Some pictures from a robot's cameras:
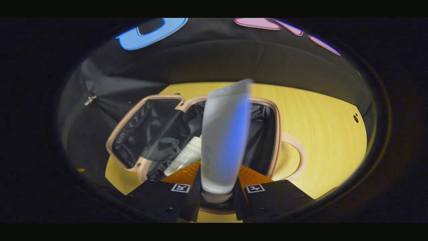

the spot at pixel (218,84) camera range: 400 mm
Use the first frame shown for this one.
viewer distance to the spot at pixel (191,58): 267 mm
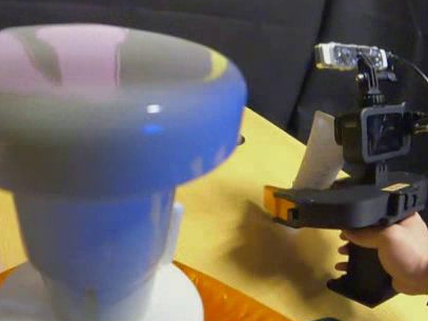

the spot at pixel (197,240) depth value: 400 mm
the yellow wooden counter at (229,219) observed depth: 451 mm
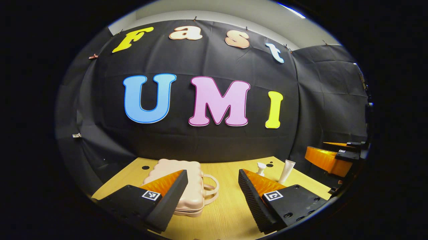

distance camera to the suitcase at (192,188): 302 mm
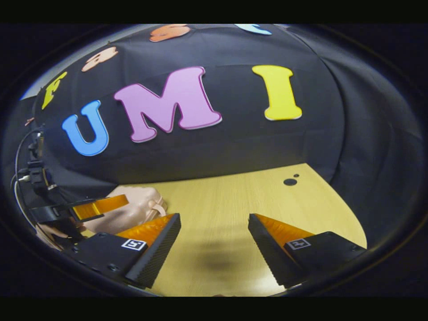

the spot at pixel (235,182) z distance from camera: 555 mm
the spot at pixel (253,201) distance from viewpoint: 426 mm
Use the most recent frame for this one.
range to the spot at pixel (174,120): 442 mm
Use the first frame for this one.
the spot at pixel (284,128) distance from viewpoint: 227 mm
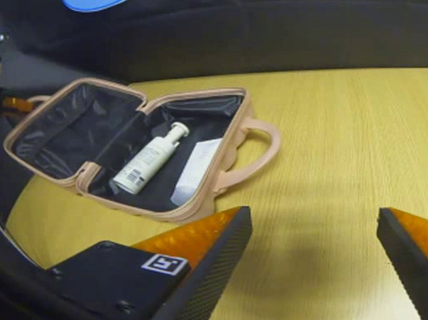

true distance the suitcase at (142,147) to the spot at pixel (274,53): 378 mm
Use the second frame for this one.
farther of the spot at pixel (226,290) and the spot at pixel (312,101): the spot at pixel (312,101)
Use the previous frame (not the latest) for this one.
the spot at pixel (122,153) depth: 516 mm
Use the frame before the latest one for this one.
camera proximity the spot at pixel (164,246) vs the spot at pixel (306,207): the spot at pixel (164,246)
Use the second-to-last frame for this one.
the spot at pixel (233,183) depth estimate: 552 mm
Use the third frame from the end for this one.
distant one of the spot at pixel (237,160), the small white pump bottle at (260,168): the spot at pixel (237,160)
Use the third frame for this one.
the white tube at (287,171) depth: 423 mm
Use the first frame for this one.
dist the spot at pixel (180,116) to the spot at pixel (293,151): 296 mm
